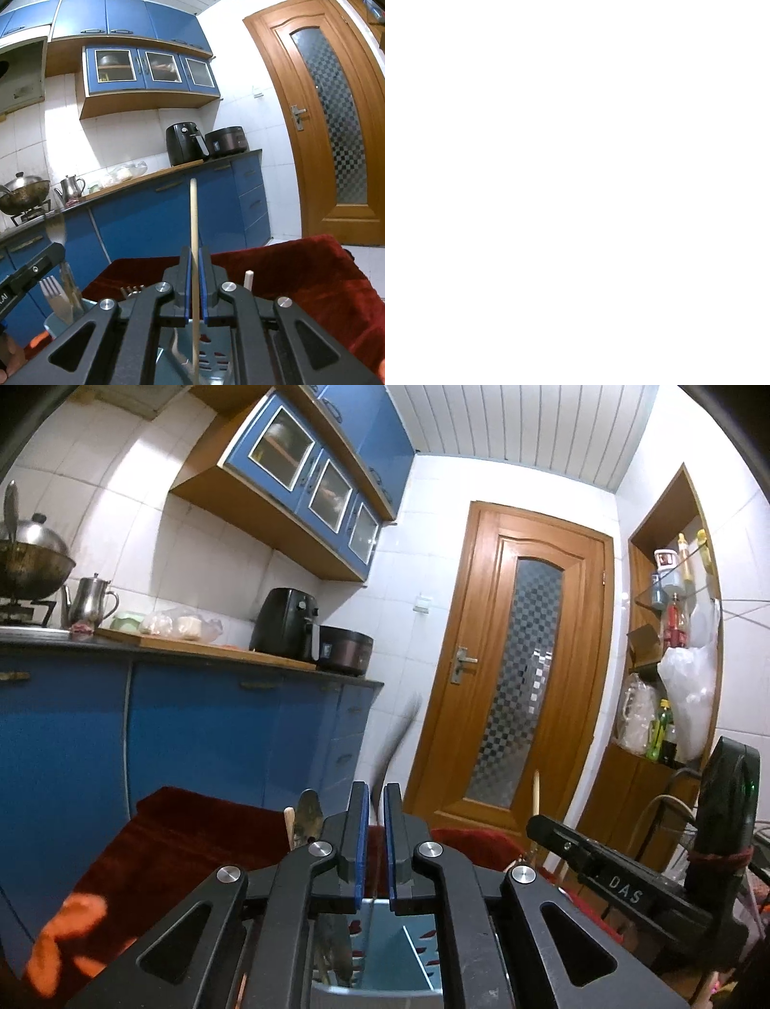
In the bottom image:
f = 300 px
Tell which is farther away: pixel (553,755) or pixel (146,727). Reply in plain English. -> I think pixel (553,755).
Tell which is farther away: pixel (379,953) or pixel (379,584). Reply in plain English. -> I think pixel (379,584).
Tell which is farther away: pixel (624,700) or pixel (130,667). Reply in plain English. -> I think pixel (624,700).
